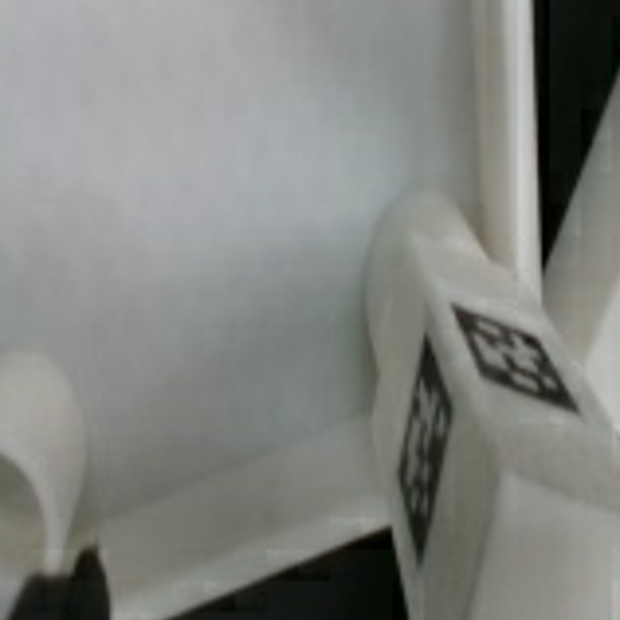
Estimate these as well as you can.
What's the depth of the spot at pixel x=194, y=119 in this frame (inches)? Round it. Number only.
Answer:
6
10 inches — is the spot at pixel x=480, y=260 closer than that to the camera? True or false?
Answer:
true
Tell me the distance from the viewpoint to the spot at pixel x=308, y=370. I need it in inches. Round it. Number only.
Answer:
7
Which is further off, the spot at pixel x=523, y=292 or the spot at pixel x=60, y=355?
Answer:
spot at pixel x=60, y=355
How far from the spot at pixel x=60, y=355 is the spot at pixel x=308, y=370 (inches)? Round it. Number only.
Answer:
3
